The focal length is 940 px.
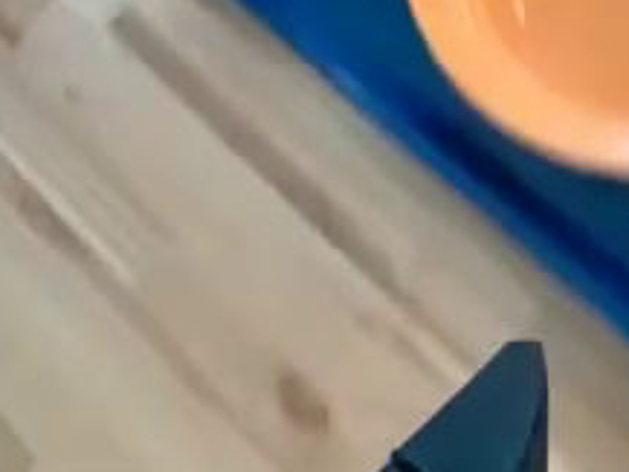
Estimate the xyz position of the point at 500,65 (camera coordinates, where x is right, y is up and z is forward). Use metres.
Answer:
(0.081, 0.075, 0.403)

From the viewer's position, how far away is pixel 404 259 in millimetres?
439

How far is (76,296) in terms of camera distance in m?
0.52

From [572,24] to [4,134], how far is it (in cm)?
31.8

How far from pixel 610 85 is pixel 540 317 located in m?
0.11

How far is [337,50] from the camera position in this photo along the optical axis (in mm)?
457

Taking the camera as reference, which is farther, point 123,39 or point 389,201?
point 123,39

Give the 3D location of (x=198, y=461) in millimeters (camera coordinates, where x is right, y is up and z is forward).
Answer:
(-52, -108, 473)

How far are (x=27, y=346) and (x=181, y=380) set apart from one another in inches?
3.69

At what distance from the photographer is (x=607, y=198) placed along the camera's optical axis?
0.40 m

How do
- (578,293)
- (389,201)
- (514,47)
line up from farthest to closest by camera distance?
1. (389,201)
2. (514,47)
3. (578,293)

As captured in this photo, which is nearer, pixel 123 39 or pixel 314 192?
pixel 314 192

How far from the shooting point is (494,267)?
419 mm

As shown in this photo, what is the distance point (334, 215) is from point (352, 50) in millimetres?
80

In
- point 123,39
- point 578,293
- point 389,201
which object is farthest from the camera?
point 123,39

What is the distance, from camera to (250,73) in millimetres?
491

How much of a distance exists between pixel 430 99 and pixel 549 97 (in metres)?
0.07

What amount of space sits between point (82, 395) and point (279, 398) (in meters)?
0.11

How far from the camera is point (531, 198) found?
41.0cm

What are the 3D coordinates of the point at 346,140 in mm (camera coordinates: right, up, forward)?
(17, 46, 462)

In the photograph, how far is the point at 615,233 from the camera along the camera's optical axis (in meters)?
0.39

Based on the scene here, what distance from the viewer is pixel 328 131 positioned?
1.531 ft
